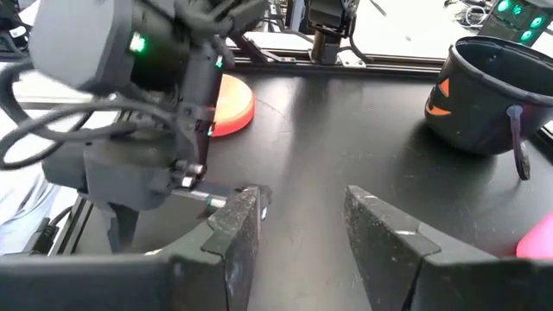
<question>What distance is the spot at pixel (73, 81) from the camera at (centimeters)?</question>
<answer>The depth is 14.8 centimeters.</answer>
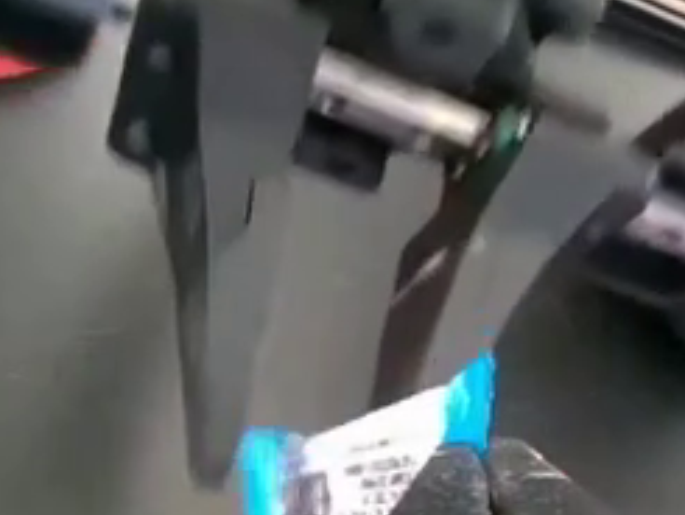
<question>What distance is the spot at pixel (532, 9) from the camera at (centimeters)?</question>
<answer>The depth is 17.4 centimeters.</answer>
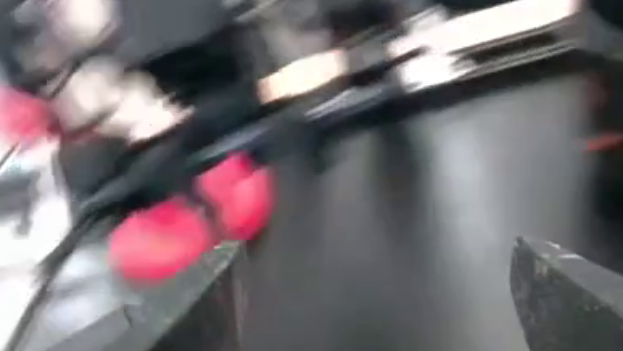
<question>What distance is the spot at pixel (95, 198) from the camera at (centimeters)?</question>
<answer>The depth is 27.6 centimeters.</answer>
